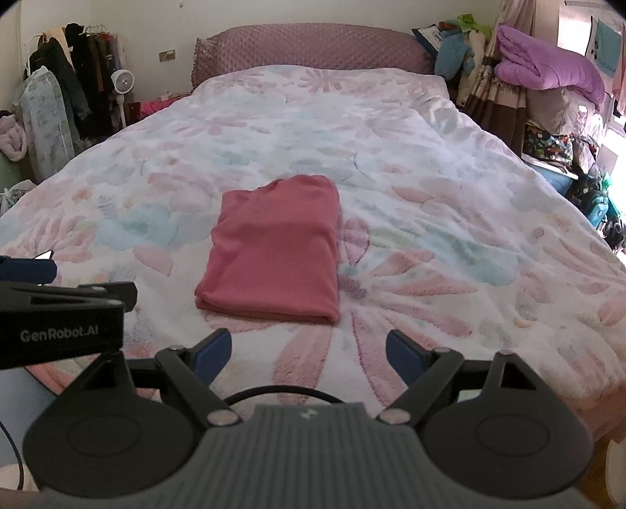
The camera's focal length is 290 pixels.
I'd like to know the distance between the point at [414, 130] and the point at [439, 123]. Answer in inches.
10.2
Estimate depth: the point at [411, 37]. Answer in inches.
65.0
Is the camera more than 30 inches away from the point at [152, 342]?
Nope.
